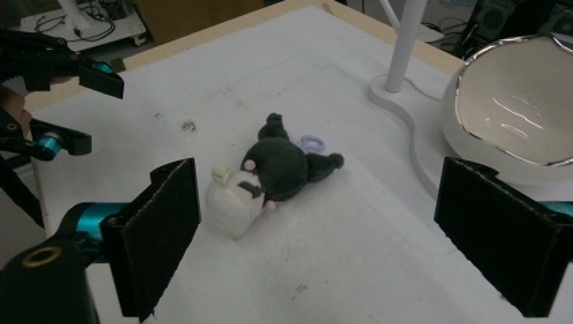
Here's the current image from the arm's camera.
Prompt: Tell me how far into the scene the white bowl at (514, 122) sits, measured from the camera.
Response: 30.2 centimetres

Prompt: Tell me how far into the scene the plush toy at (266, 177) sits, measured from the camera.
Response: 25.4 centimetres

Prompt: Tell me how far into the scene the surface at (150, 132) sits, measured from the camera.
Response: 36.4 centimetres

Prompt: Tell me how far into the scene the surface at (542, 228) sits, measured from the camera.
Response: 6.3 centimetres

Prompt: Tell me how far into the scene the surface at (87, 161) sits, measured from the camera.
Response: 34.0 centimetres

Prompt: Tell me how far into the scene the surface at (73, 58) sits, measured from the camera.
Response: 27.9 centimetres

